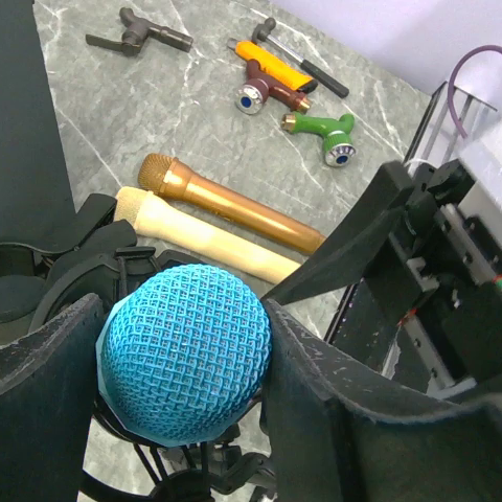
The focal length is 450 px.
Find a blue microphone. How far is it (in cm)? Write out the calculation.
Location: (182, 347)
Edges: (113, 411), (257, 300)
Apparent size = sqrt((257 - 113)^2 + (411 - 300)^2) = 182 px
Actual size ≈ 4.9 cm
Depth = focal length * actual size / apparent size = 450 * 4.9 / 182 = 12.1 cm
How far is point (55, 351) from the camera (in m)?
0.095
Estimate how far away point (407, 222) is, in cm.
25.7
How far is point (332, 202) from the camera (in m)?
0.572
